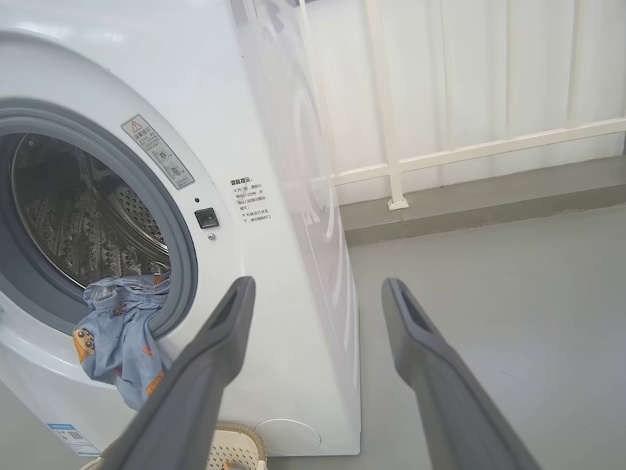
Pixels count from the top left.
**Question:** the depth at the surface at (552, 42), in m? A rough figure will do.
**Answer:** It's 0.82 m away.

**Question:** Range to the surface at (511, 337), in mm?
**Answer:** 617 mm.

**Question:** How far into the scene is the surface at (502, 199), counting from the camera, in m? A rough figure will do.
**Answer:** I'd say 0.94 m.

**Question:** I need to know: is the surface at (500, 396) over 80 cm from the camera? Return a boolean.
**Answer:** False

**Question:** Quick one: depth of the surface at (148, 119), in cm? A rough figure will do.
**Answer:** Estimated at 29 cm.

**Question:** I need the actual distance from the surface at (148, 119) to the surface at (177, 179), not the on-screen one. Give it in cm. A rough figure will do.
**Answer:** Roughly 6 cm.

